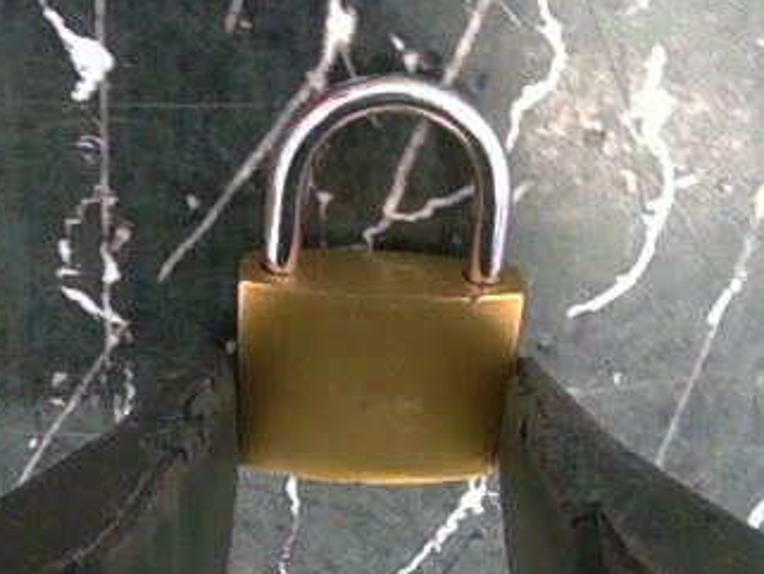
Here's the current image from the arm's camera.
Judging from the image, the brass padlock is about 55 millimetres long.
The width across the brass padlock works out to 36 millimetres.
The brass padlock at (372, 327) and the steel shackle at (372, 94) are 29 millimetres apart.
